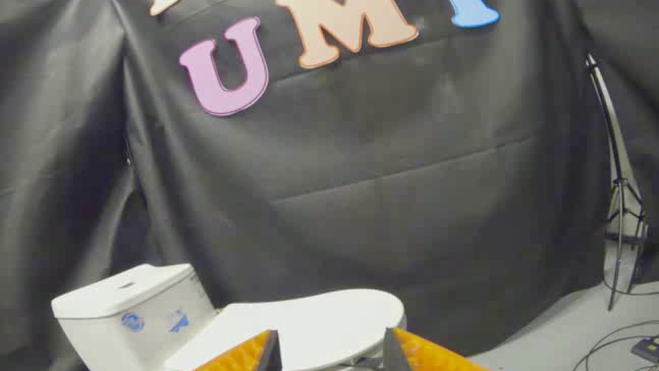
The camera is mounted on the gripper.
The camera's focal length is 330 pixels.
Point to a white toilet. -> x=292, y=332
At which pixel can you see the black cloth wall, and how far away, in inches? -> x=387, y=149, 33 in
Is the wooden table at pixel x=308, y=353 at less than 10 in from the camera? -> The camera can't see the wooden table from here.
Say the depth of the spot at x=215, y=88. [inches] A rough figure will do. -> About 37 in.
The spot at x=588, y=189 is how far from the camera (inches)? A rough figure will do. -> About 30 in.
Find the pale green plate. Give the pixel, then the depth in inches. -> This photo doesn't show any pale green plate.
